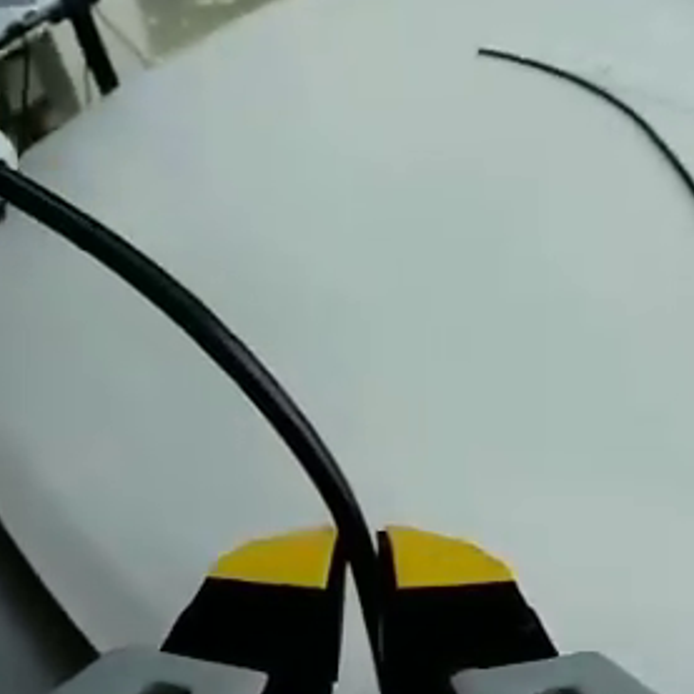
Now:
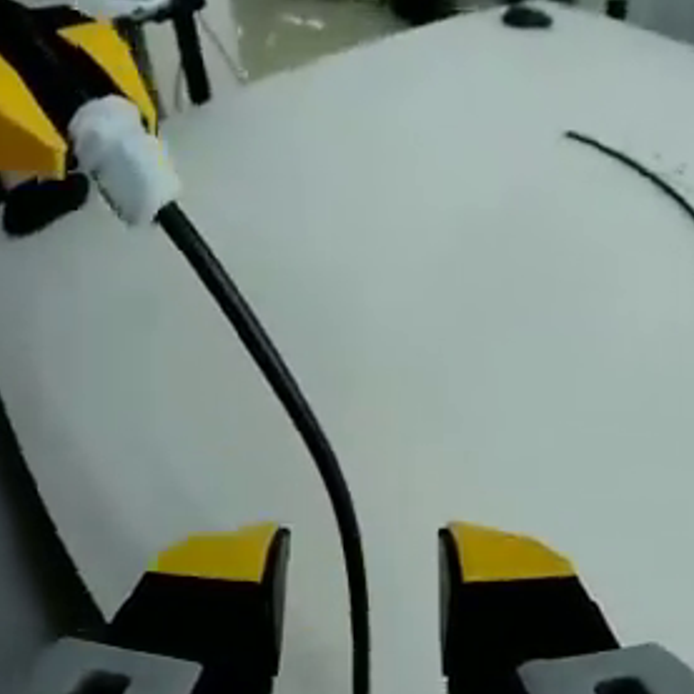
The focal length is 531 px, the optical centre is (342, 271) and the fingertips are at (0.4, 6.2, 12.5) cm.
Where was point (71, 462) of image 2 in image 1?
[25, 482]
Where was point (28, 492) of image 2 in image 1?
out of view
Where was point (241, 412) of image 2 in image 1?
[185, 395]
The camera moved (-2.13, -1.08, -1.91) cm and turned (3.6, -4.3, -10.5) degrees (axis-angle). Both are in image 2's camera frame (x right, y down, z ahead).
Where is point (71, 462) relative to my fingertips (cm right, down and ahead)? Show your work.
Match in image 1: (25, 482)
Lens distortion: too large to triangulate
Depth by eye ≈ 27.3 cm
Right of the camera ≈ -16.2 cm
Down from the camera ≈ 11.4 cm
From the fingertips = (right, down, depth) - fingertips = (-16.2, 11.4, 27.3) - (0.4, 6.2, 12.5) = (-16.6, 5.2, 14.8) cm
If I closed now, would that point be between the fingertips? no
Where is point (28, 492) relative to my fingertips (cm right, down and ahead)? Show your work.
Match in image 1: out of view, so can't triangulate
Depth by eye ≈ 26.7 cm
Right of the camera ≈ -19.4 cm
Down from the camera ≈ 13.7 cm
From the fingertips = (right, down, depth) - fingertips = (-19.4, 13.7, 26.7) - (0.4, 6.2, 12.5) = (-19.8, 7.5, 14.2) cm
If I closed now, would that point be between the fingertips? no
